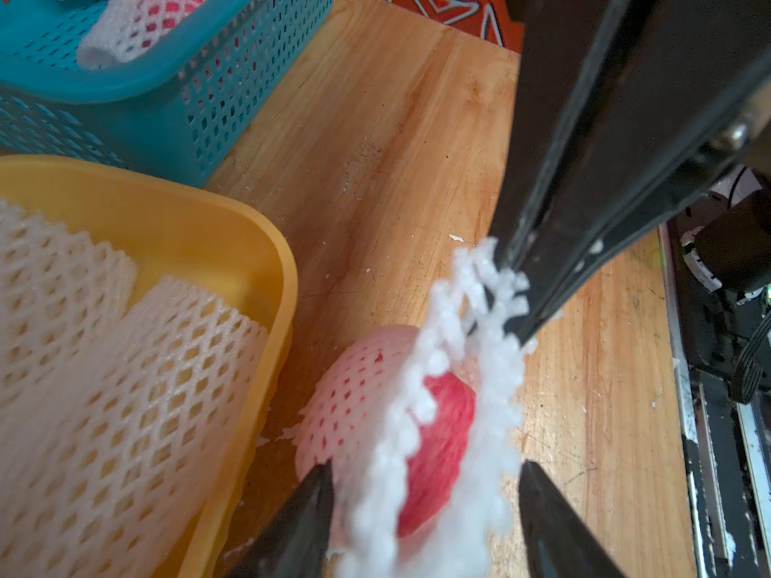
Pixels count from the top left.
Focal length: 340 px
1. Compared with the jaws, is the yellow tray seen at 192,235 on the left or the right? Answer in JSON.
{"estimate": "left"}
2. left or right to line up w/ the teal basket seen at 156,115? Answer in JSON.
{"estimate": "left"}
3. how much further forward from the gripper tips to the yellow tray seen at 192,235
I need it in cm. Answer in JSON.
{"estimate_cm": 10.7}
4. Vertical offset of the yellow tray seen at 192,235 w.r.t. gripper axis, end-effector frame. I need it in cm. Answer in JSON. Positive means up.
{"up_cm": 3.2}
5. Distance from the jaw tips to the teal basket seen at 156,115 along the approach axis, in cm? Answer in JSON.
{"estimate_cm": 11.9}
